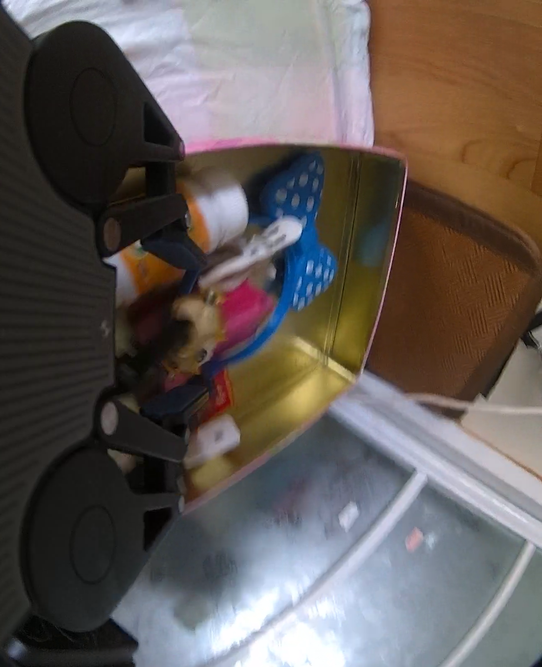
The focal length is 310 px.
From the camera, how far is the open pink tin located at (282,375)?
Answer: Roughly 418 mm from the viewpoint.
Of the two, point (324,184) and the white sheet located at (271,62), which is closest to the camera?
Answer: Pretty sure it's the white sheet located at (271,62).
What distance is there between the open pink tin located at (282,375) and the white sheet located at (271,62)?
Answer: That's roughly 363 mm.
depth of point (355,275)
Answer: Around 373 mm.
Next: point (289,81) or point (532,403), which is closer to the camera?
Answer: Point (289,81) is nearer.
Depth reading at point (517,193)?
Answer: Approximately 223 mm.
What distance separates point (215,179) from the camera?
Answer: I'd say 161 mm.
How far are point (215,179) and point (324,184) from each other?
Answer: Close to 162 mm.
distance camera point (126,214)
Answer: 65 mm from the camera.
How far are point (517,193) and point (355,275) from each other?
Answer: Straight line: 225 mm.
